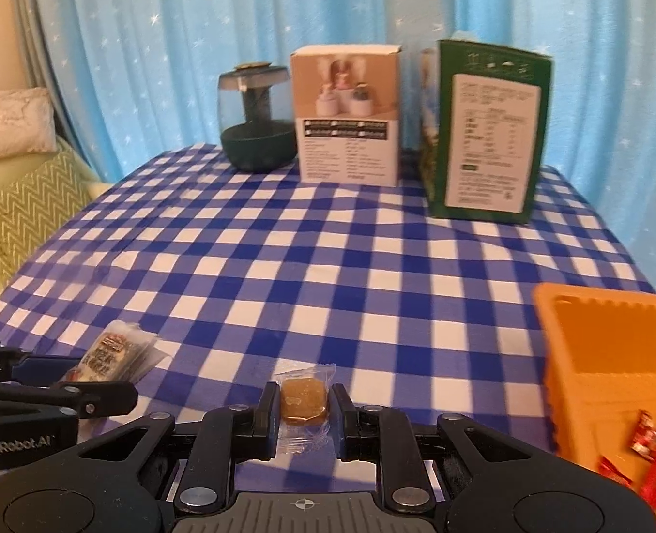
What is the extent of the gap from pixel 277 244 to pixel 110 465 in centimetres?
32.2

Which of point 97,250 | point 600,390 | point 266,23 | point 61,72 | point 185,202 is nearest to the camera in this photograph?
point 600,390

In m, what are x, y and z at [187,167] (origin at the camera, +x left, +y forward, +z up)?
(0.246, 0.597, 0.182)

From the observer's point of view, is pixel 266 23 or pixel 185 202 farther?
pixel 266 23

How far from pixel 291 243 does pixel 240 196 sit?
150mm

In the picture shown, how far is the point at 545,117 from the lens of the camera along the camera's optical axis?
0.310 meters

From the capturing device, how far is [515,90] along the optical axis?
300 millimetres

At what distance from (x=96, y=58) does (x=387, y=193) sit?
1101 millimetres

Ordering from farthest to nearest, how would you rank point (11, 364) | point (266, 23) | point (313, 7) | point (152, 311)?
point (266, 23)
point (313, 7)
point (152, 311)
point (11, 364)

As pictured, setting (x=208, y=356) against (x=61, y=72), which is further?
(x=61, y=72)

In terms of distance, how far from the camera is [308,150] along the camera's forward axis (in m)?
0.473

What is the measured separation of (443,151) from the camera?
0.357 metres

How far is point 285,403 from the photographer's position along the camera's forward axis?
12.5 cm

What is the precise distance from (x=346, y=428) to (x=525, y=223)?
0.386 m

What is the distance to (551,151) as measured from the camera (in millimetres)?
568

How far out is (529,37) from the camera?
0.455m

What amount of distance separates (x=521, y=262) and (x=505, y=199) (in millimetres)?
88

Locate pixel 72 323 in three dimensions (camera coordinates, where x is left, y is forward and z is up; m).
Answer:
(0.252, 0.292, -0.050)

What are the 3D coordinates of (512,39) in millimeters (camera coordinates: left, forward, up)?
(-325, 479, 403)

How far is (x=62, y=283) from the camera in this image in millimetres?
342

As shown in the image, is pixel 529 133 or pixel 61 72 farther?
pixel 61 72

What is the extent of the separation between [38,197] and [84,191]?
0.183 meters

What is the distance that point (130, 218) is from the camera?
450 millimetres
